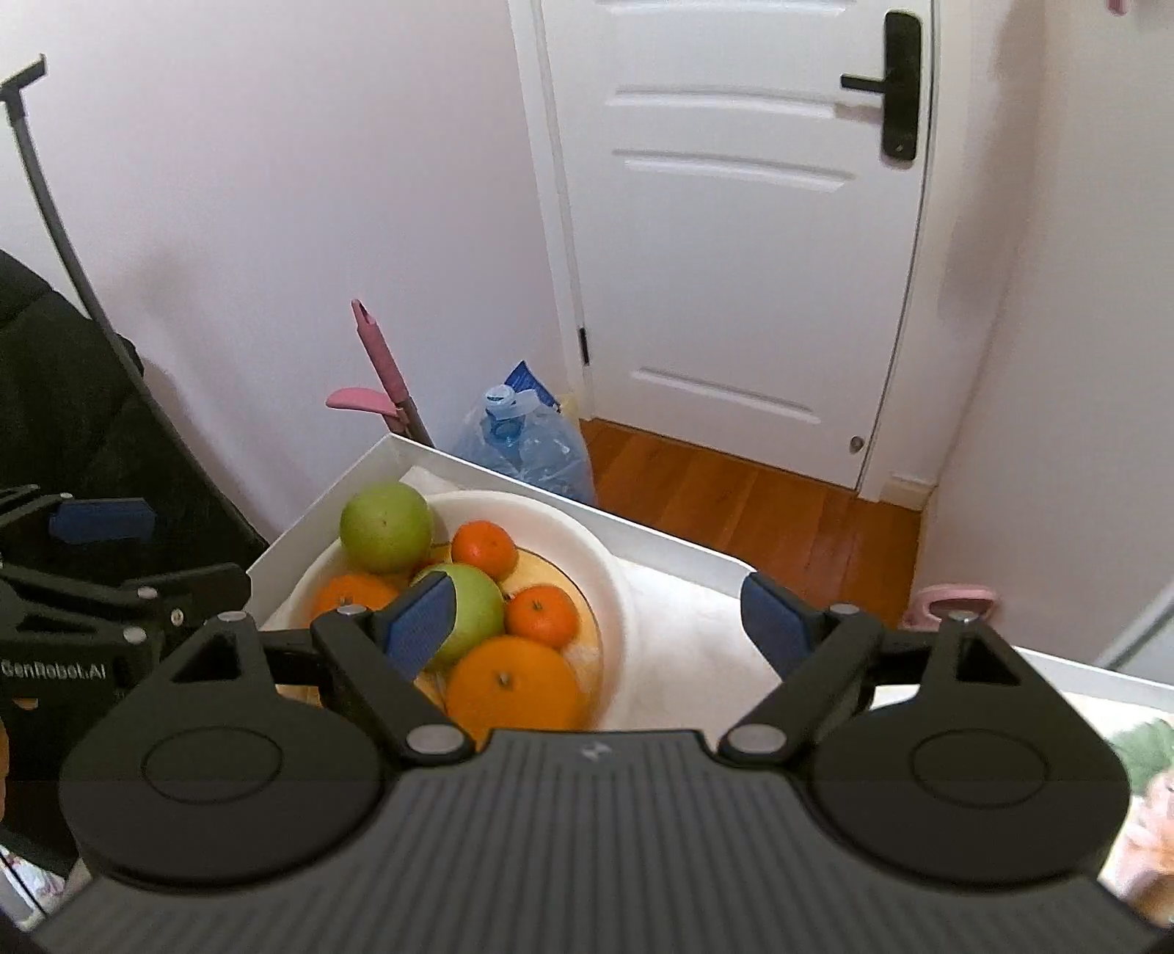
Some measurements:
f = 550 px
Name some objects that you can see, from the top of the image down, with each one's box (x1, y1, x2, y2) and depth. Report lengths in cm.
- white door: [542, 0, 931, 487]; 99.6 cm
- black door handle: [840, 11, 922, 161]; 64.2 cm
- pink handle: [351, 299, 409, 405]; 49.2 cm
- clear plastic bag: [452, 385, 596, 505]; 93.8 cm
- pink handle: [326, 387, 406, 434]; 54.6 cm
- green apple: [339, 482, 433, 574]; 26.5 cm
- white bowl: [263, 490, 636, 723]; 31.2 cm
- orange fruit: [451, 520, 518, 581]; 29.1 cm
- green apple: [412, 563, 504, 670]; 24.9 cm
- orange fruit: [308, 572, 399, 621]; 26.0 cm
- orange fruit: [505, 584, 580, 649]; 26.0 cm
- pink handle: [902, 584, 998, 631]; 56.2 cm
- orange fruit: [445, 636, 584, 746]; 21.4 cm

